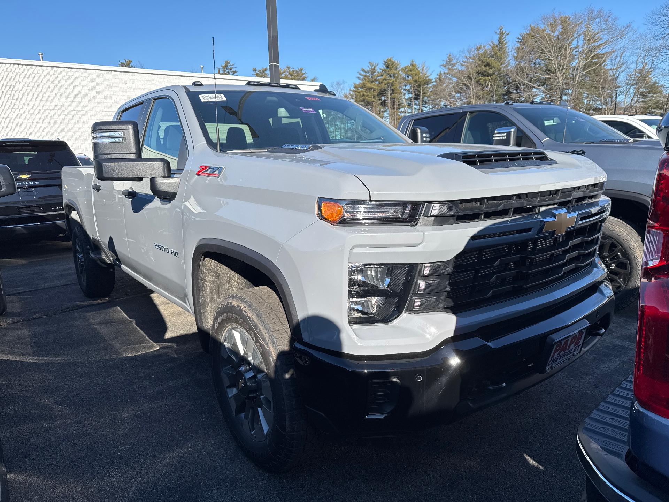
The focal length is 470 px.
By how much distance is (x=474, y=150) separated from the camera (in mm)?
2271

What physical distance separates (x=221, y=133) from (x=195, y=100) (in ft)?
1.35

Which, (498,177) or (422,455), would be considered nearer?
(498,177)

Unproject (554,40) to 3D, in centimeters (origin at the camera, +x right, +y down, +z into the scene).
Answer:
(1564, -1497, 3353)

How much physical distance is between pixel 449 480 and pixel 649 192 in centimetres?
312

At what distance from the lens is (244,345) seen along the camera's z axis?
7.61 feet

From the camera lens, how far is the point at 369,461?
2430 millimetres

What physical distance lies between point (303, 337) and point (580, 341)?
138 centimetres

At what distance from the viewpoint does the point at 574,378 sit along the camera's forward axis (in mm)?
3260

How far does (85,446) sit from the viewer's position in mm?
2562

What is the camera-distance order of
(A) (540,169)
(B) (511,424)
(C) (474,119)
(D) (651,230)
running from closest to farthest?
(D) (651,230), (A) (540,169), (B) (511,424), (C) (474,119)

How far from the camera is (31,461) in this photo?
2.45 meters

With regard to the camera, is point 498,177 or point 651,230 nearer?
point 651,230

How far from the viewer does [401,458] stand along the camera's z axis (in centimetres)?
244

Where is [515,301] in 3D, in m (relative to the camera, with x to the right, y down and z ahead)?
(0.80, 0.23, 2.10)

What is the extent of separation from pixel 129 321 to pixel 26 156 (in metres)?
4.83

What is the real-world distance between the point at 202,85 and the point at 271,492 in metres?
2.69

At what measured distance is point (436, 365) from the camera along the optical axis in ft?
5.74

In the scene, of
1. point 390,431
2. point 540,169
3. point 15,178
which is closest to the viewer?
point 390,431

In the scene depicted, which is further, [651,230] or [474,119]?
[474,119]

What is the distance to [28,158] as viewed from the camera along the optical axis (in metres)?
7.63

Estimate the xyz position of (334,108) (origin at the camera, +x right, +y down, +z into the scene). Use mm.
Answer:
(1, -1110, 3664)

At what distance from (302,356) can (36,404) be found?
2.20 meters
